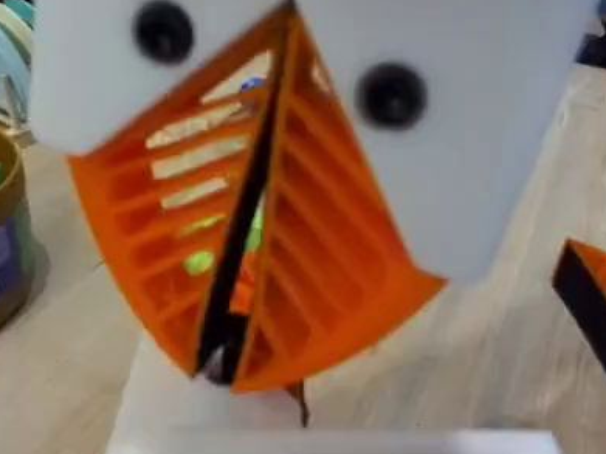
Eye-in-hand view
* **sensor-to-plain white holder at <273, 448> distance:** 0.10 meters
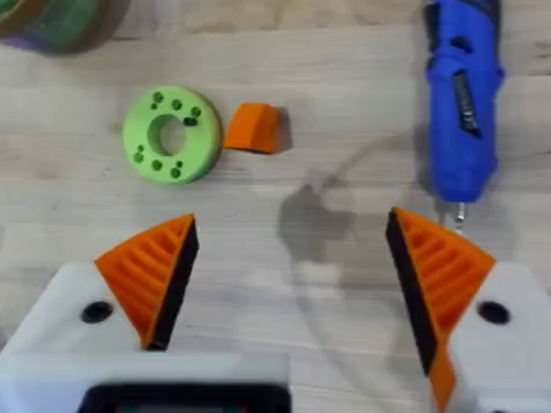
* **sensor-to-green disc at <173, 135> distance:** 0.39 meters
